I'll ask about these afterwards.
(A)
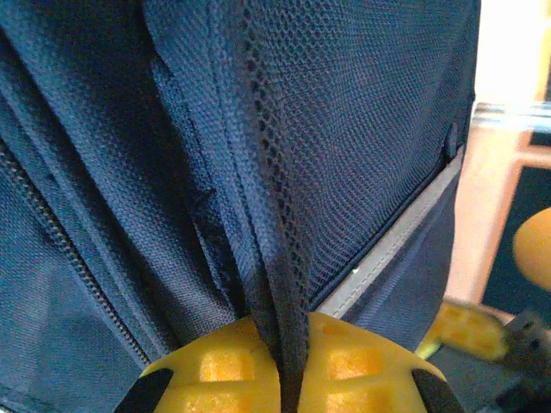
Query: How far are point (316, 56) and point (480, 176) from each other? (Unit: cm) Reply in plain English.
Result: Somewhere around 77.8 centimeters.
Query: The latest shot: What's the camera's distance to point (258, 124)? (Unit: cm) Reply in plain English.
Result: About 7.6 centimeters.
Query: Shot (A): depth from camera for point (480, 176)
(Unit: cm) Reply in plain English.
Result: Around 73.9 centimeters.
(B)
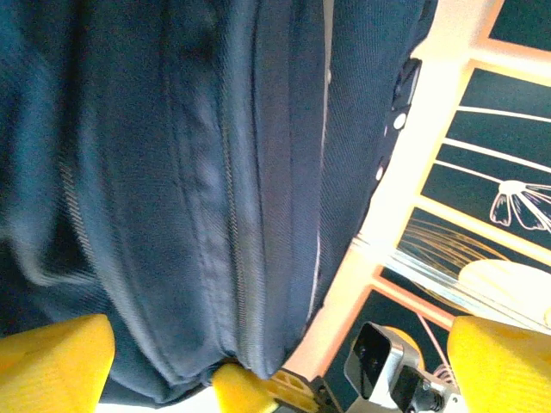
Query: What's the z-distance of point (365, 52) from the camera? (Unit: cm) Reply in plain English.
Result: Looks like 15.9 centimeters.
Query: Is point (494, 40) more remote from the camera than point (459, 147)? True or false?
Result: false
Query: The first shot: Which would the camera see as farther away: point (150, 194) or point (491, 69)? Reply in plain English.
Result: The farther one is point (491, 69).
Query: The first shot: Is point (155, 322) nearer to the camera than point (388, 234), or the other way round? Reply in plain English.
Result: Pretty sure it's point (155, 322).
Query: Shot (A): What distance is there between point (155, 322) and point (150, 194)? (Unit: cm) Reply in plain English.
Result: It's about 3.9 centimeters.
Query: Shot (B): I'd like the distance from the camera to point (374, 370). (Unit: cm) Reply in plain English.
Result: 22.1 centimeters or so.
